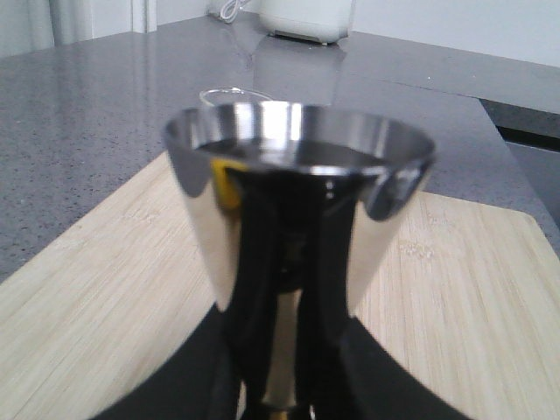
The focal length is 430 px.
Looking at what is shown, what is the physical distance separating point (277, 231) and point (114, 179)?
288mm

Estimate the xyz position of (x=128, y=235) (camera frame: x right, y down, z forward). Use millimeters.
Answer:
(-83, 24, 235)

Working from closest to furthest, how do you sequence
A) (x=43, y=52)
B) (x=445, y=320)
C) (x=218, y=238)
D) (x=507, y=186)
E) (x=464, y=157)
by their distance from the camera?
1. (x=218, y=238)
2. (x=445, y=320)
3. (x=507, y=186)
4. (x=464, y=157)
5. (x=43, y=52)

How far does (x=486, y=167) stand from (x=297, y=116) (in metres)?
0.39

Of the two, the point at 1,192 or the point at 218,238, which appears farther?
the point at 1,192

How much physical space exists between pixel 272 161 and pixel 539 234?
263mm

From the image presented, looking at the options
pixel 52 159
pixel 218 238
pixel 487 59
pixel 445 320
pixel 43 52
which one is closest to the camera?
pixel 218 238

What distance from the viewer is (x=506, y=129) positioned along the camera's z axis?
736 millimetres

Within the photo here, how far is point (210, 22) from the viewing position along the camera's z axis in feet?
3.37

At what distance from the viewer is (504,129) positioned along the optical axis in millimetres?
739

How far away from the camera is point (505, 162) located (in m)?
0.47

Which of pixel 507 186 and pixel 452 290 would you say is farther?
pixel 507 186

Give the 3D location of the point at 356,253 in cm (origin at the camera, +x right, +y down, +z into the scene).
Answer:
(1.3, 1.0, 7.2)

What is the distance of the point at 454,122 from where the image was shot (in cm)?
58.2

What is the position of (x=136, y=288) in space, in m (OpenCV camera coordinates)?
(-0.067, 0.045, 0.202)

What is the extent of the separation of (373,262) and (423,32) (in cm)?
127.9

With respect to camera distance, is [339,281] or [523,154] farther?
[523,154]

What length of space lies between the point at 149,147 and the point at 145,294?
0.21 metres

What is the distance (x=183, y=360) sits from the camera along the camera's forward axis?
72 millimetres

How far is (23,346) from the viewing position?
16.6 cm

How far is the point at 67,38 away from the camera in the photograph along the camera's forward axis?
0.67 metres

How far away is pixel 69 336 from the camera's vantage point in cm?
17.4

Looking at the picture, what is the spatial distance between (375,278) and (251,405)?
5.98 inches
